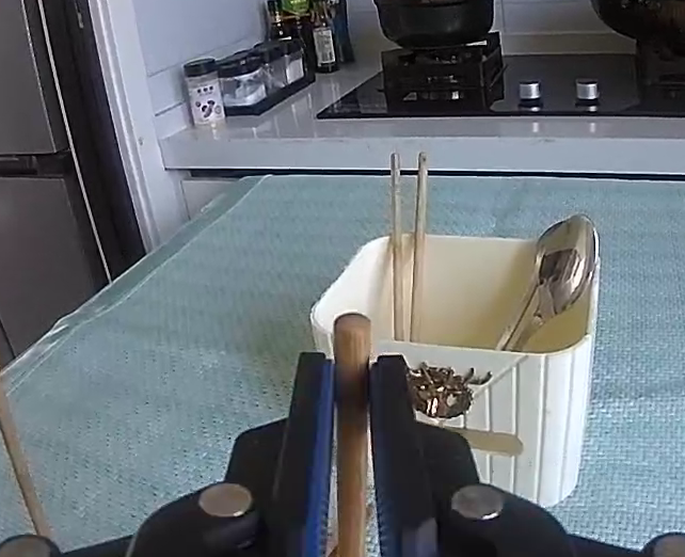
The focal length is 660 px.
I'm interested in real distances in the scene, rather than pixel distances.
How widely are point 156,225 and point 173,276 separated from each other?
0.36 meters

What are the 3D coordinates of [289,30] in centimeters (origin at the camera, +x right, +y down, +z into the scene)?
(-11.1, -51.2, 129.1)

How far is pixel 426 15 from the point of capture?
39.70 inches

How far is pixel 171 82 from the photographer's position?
1.05m

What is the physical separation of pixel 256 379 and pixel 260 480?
0.46m

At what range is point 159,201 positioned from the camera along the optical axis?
41.51 inches

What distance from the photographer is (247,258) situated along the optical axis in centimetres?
75.4

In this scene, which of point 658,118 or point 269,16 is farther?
point 269,16

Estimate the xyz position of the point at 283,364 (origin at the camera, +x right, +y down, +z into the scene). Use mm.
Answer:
(-50, 74, 559)

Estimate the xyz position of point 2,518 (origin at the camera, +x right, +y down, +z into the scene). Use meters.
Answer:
(-0.250, 0.185, 0.420)

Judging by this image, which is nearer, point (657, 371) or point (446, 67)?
point (657, 371)

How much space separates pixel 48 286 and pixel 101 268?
0.666 feet

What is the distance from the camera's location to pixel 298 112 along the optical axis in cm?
106.5

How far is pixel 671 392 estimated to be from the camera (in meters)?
0.44

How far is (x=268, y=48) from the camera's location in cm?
114.4

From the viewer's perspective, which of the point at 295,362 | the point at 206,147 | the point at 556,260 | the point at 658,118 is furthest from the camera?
the point at 206,147

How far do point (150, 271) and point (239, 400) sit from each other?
0.28 meters

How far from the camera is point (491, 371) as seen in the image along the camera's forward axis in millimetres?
335

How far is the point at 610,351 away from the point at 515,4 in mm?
988

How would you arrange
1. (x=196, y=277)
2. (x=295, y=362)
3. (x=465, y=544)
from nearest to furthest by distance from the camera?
(x=465, y=544), (x=295, y=362), (x=196, y=277)

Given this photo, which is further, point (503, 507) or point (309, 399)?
point (309, 399)

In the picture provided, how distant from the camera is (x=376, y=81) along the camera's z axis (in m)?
1.18

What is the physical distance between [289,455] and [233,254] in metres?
0.68
